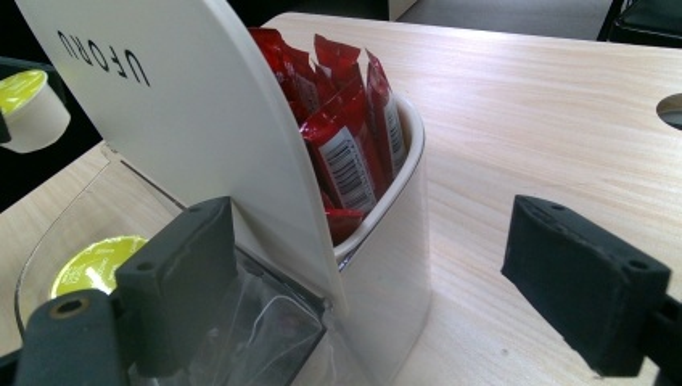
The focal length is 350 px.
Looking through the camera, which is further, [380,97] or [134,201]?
[134,201]

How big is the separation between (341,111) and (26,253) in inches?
15.87

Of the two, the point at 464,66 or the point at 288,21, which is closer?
the point at 464,66

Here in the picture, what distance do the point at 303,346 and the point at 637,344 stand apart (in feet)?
0.26

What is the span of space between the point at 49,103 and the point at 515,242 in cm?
26.2

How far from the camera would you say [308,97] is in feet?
0.46

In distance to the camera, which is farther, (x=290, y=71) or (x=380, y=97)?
(x=290, y=71)

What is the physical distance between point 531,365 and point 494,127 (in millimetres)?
190

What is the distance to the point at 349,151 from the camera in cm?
10.8

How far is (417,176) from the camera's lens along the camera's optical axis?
115 millimetres

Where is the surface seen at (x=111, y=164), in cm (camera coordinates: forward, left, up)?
(41.2, 27.1, 3.3)

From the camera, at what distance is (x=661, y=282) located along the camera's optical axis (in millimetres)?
63

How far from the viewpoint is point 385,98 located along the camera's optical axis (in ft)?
0.36

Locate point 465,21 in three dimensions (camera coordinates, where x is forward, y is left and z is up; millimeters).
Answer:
(1546, -557, 760)

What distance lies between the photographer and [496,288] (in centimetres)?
21.3

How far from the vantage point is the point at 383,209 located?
102 mm

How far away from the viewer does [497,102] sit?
1.046 ft
